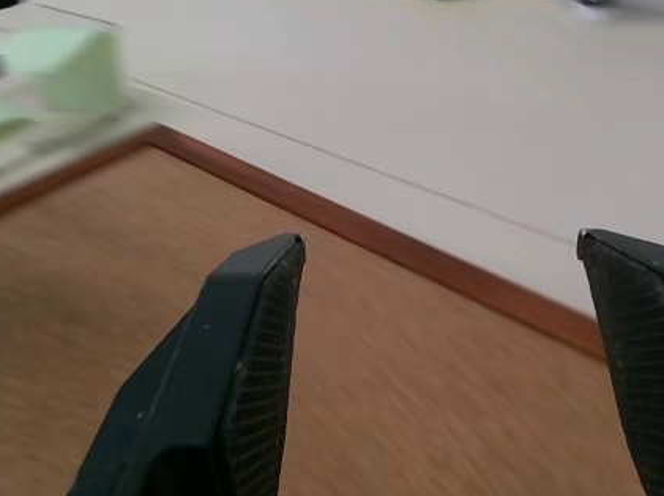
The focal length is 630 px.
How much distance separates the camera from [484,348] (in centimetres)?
22.4

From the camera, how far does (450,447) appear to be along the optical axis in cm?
19.4

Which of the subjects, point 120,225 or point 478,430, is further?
point 120,225

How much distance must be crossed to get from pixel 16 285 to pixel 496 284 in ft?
0.64

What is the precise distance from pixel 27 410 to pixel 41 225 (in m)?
0.11

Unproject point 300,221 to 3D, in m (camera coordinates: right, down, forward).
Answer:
(-0.014, -0.013, 0.292)

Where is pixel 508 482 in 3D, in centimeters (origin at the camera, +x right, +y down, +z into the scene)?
(5.2, 6.9, 18.4)

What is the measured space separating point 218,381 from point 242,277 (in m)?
0.02

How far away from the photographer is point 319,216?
291 millimetres

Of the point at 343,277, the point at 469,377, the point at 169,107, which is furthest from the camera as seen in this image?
the point at 169,107

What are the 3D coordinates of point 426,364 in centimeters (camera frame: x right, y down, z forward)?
(3.3, 4.1, 22.0)

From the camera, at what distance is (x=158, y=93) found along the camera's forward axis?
440 millimetres

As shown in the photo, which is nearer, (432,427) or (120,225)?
(432,427)

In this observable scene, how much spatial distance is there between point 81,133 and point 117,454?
1.219 ft

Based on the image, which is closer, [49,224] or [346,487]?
[346,487]

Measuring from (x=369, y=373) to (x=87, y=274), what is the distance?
12.8cm

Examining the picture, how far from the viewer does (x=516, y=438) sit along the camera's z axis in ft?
0.64

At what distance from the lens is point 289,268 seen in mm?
89

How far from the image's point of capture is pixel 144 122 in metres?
0.41

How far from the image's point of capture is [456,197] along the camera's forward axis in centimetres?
32.5

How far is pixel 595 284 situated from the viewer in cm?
9.8

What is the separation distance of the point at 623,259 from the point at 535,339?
151 mm

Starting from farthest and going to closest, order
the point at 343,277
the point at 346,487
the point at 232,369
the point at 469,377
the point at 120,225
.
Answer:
the point at 120,225 → the point at 343,277 → the point at 469,377 → the point at 346,487 → the point at 232,369
